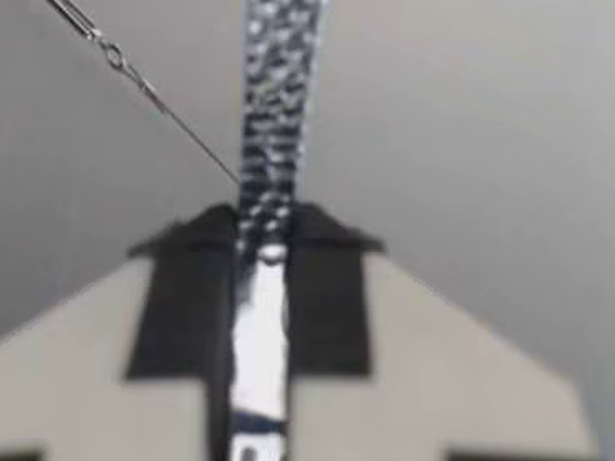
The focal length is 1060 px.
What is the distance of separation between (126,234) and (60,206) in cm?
4.3

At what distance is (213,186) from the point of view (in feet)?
2.043

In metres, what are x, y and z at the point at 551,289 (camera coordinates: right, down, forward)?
(0.138, 0.033, 0.606)

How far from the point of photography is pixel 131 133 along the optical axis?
0.633 meters

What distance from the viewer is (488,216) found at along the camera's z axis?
62.7cm

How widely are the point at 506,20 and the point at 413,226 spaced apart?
0.166 meters

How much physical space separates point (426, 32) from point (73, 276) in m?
0.277

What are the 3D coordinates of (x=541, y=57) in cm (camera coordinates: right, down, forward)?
(14.8, -11.0, 68.2)

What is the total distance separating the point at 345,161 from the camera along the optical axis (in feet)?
2.097

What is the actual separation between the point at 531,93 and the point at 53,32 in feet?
0.992

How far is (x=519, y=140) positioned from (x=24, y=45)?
313 mm

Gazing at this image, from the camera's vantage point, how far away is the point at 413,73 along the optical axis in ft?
2.203

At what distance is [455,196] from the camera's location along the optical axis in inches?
24.91

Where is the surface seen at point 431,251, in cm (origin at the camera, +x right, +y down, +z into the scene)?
(7.2, 1.2, 61.5)

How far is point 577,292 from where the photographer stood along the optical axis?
60.6 cm

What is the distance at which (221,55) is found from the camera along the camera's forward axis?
666 millimetres

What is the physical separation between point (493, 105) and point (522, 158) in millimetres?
41

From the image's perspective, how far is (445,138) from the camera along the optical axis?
65.1cm
